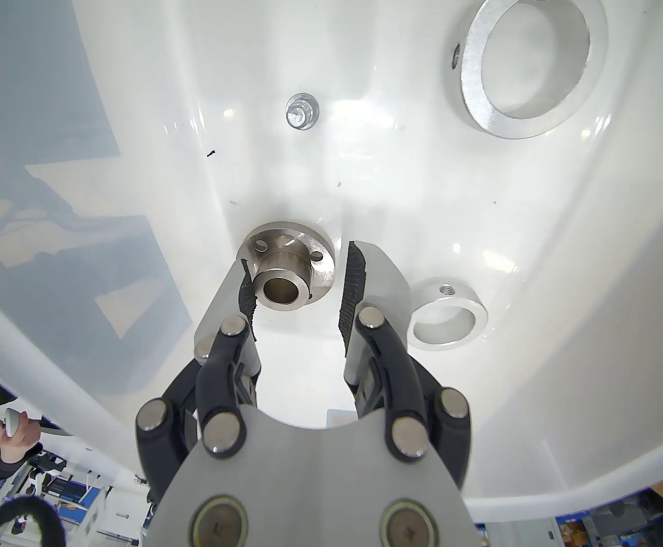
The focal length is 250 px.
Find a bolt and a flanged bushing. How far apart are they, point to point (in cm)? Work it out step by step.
Bolt: pixel (301, 111), depth: about 9.6 cm
Flanged bushing: pixel (312, 247), depth: about 12.7 cm
Difference across the image: about 5.2 cm
Depth difference = 12.7 - 9.6 = 3.1 cm
Distance = sqrt(difference across the image^2 + depth difference^2) = sqrt(5.2^2 + 3.1^2) = 6.1 cm
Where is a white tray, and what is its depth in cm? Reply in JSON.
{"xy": [518, 216], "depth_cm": 11.7}
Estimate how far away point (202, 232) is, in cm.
13.8
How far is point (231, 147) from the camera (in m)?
0.109
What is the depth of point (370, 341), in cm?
8.0
